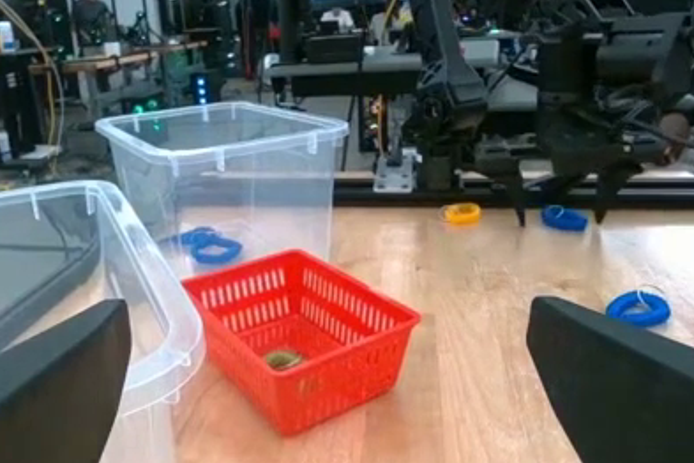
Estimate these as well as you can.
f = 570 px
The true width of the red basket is 12 centimetres.
